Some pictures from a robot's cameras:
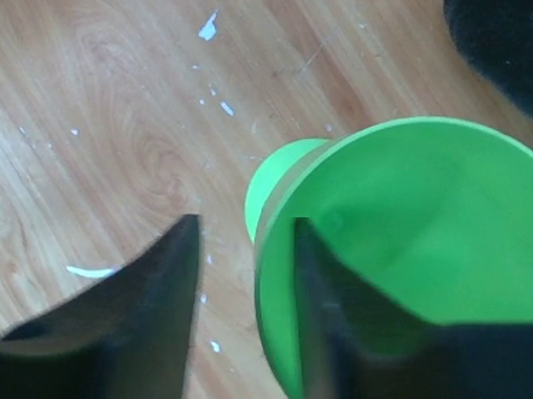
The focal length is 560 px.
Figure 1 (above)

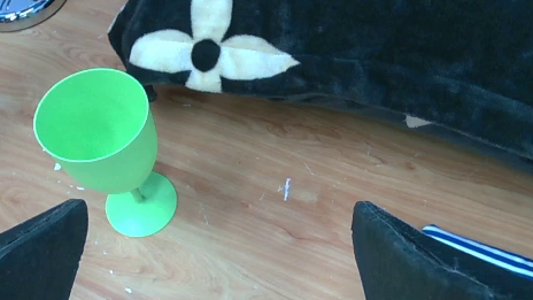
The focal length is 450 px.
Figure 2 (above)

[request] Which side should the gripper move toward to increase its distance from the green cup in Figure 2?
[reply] Right.
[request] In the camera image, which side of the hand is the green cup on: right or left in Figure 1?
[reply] Right.
